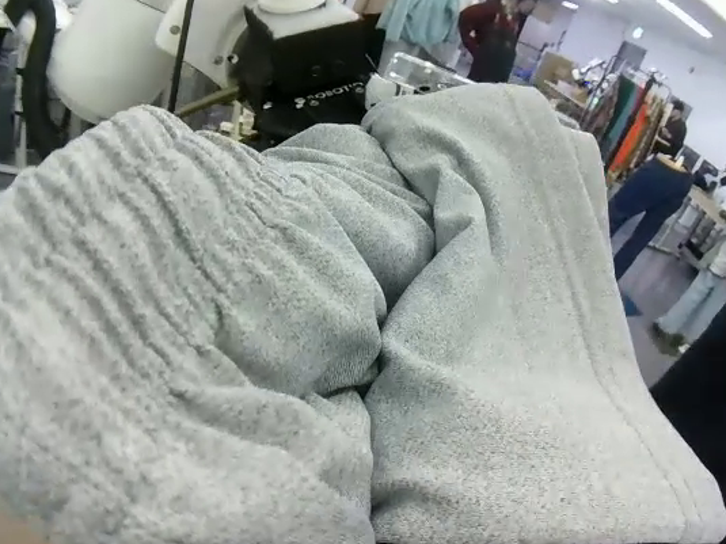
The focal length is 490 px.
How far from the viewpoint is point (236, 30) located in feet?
0.871

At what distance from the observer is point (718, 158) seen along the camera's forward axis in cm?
469.5

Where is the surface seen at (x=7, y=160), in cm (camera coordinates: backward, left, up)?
(-201.3, 180.8, 56.3)

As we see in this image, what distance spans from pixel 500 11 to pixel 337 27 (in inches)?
149.13

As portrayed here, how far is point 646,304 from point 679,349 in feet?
1.446

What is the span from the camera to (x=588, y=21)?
530.5 cm

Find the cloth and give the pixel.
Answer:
(329, 333)

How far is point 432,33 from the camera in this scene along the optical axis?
3419 mm

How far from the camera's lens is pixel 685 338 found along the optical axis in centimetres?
263.0

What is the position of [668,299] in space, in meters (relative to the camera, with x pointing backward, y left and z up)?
(-3.207, -2.281, -0.208)

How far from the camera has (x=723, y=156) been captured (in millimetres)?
4633

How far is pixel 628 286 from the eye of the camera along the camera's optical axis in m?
3.160

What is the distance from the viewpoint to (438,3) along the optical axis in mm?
3340
